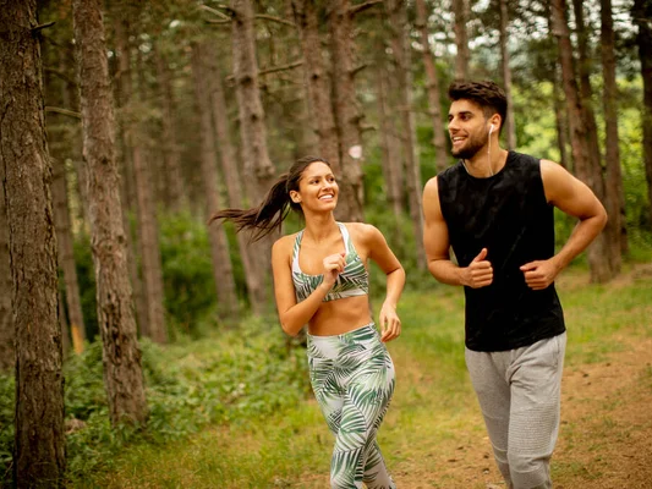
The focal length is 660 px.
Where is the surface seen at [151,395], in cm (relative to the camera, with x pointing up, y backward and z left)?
(-207, -904, 240)

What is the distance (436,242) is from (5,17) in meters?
4.23

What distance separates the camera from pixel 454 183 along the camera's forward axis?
4012 millimetres

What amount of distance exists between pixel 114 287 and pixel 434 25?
59.5ft

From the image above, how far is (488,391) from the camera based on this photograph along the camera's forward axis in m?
4.06

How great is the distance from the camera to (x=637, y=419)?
645 cm

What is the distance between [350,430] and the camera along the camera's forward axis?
4048 millimetres

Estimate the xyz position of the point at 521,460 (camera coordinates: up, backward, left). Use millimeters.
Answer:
(-1188, -3636, -1077)

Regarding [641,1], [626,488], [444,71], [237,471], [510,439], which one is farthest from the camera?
[444,71]

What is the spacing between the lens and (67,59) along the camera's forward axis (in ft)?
45.8

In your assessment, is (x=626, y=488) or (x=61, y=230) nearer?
(x=626, y=488)

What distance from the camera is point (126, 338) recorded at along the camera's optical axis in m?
7.51

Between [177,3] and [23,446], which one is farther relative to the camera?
[177,3]

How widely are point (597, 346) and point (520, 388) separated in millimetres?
6425

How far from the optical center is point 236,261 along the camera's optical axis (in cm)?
2765

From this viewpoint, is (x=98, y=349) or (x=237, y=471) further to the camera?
(x=98, y=349)

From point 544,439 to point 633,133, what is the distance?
28.2m

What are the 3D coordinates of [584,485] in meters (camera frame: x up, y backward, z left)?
(-1.93, -5.28, -2.06)

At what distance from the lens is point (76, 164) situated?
2031cm

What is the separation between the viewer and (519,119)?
2790 cm

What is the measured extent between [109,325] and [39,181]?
2.22 metres

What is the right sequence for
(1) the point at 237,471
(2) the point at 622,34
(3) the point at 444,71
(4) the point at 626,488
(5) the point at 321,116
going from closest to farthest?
1. (4) the point at 626,488
2. (1) the point at 237,471
3. (5) the point at 321,116
4. (2) the point at 622,34
5. (3) the point at 444,71

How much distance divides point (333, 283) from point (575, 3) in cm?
1400
